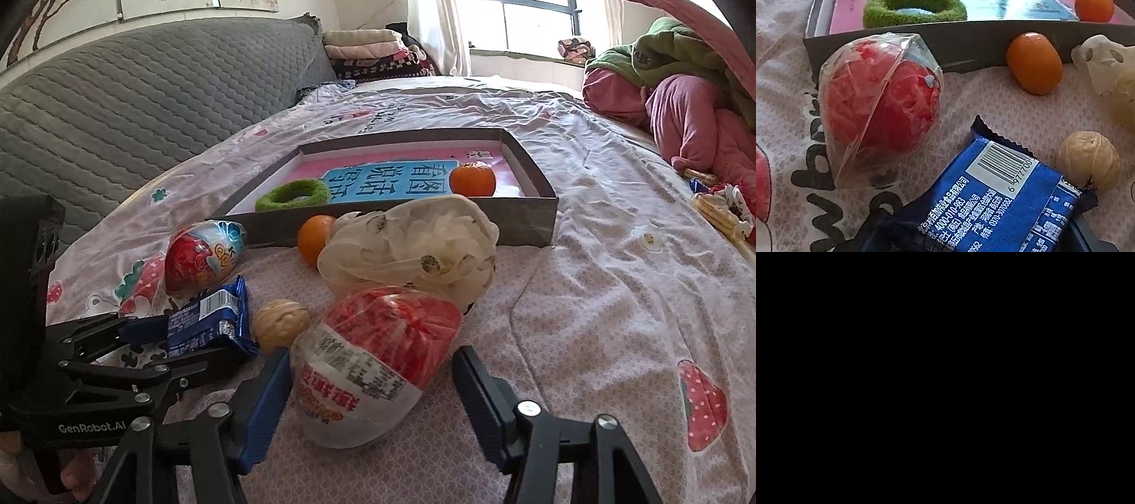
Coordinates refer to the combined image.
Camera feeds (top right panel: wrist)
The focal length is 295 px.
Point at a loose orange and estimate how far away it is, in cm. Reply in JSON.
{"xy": [1035, 63], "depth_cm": 16.3}
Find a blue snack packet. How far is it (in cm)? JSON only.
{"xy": [998, 219], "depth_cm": 9.7}
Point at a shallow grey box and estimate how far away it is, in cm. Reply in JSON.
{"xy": [984, 43], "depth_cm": 17.5}
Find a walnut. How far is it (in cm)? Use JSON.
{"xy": [1089, 160], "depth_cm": 12.5}
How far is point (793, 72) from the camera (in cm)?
16.4
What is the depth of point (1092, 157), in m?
0.126
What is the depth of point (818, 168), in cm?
11.2
